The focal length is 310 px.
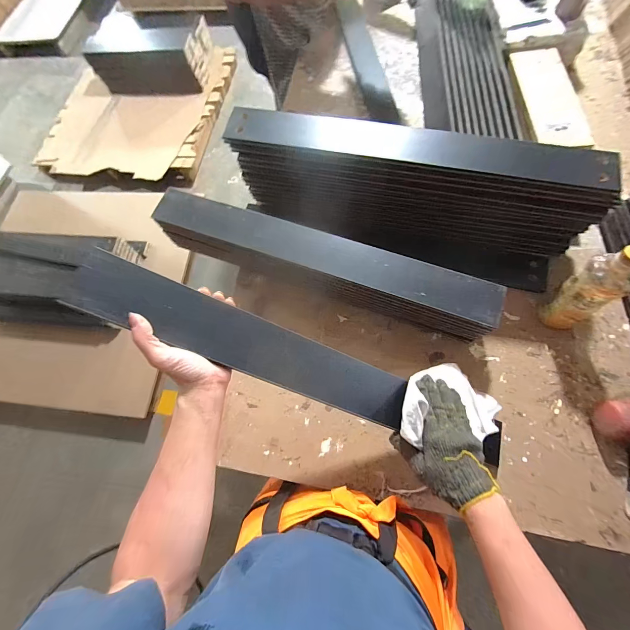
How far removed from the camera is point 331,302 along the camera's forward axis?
2.143 ft

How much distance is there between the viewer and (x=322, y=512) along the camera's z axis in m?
0.42

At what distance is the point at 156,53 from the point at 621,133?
7.324 ft

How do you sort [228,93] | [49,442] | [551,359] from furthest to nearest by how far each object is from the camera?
[228,93] → [49,442] → [551,359]

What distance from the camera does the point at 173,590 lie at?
1.042 feet

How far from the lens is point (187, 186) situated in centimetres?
177.9

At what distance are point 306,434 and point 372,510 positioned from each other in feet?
0.57

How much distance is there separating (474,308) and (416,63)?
851 millimetres

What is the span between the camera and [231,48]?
2.22 m

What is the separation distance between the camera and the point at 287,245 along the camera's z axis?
1.882ft

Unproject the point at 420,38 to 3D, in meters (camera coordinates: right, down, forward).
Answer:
(0.315, -0.823, 0.932)

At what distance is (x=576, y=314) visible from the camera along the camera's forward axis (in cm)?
54.9

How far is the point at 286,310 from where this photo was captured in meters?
0.66

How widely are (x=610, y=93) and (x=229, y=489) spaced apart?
1.73 meters

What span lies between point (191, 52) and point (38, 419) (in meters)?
2.11

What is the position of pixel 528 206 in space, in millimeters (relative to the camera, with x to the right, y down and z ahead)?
(436, -222, 642)

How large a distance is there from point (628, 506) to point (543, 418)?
0.17 m

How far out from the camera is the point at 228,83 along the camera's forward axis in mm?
2087

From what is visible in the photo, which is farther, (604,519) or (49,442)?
(49,442)

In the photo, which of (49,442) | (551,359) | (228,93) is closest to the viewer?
(551,359)

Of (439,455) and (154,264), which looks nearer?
(439,455)

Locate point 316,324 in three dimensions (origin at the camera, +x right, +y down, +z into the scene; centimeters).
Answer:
(0.3, 1.9, 64.0)
